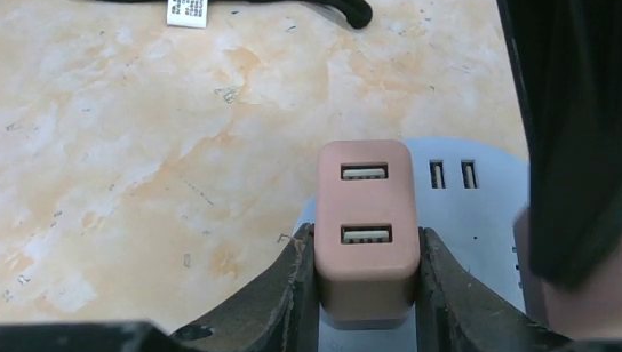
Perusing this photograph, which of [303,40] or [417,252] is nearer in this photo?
[417,252]

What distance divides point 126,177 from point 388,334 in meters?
0.132

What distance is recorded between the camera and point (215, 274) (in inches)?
7.64

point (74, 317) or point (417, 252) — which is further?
point (74, 317)

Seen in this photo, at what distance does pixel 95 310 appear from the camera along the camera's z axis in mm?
188

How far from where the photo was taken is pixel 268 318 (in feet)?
0.266

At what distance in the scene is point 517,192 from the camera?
6.96 inches

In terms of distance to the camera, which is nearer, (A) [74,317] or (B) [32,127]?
(A) [74,317]

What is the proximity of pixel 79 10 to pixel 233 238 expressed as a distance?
0.167m

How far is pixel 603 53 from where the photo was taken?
7.8 cm

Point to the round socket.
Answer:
[465,197]

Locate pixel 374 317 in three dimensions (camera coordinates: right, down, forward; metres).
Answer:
(0.017, 0.038, 0.132)

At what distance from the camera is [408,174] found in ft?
0.415

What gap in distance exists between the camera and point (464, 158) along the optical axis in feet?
0.603

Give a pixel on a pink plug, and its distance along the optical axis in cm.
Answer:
(365, 207), 12.2 cm

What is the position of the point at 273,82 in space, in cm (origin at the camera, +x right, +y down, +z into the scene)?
(-1.8, -4.6, 25.0)

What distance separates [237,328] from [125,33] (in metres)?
0.234

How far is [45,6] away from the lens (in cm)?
28.3

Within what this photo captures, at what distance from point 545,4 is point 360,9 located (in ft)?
0.599
